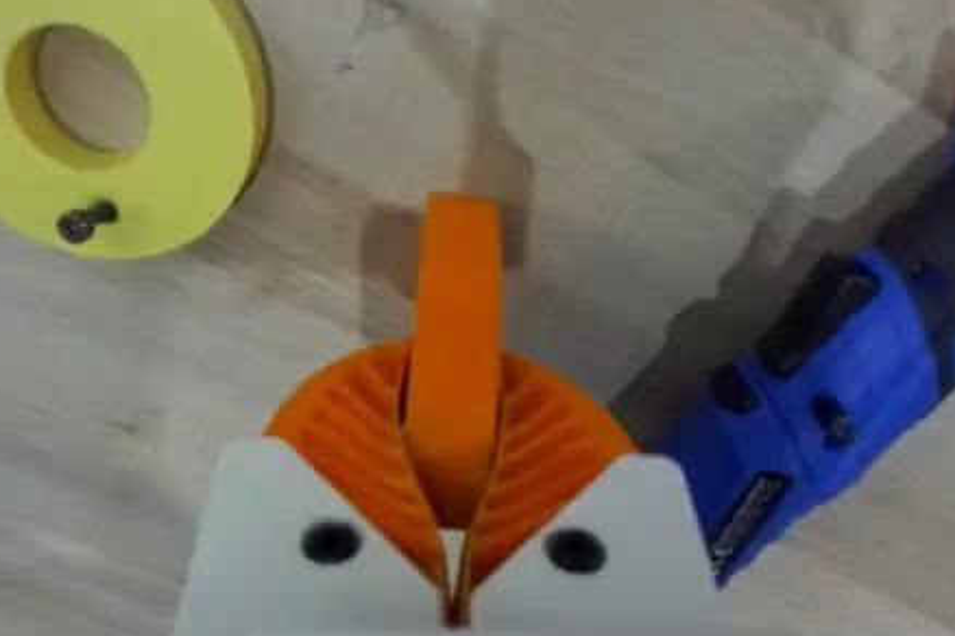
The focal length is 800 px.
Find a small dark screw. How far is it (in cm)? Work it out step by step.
Position in the image: (81, 221)
Opposite edges: (60, 232), (118, 213)
Size in the image = √((118 - 60)² + (232 - 213)²) = 61 px
Real size ≈ 1.6 cm
Depth = focal length × real size / size in the image = 800 × 1.6 / 61 = 21.0 cm
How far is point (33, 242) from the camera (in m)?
0.239
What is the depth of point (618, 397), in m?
0.256
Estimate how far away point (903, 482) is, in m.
0.267
